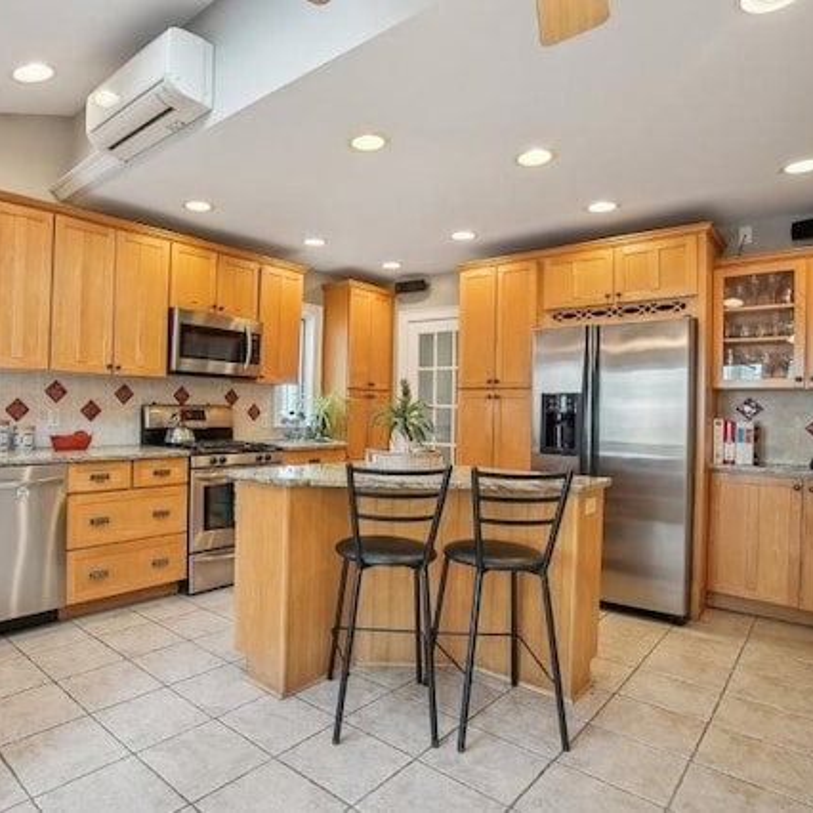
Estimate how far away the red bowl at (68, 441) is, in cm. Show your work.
Edge pixels: (50, 444), (91, 438)
True size ~ 25.8 cm
Size in pixels = sqrt((91 - 50)**2 + (444 - 438)**2) = 41 px
Focal length ~ 610 px
Depth = focal length * true size / size in pixels = 610 * 25.8 / 41 = 383.9 cm
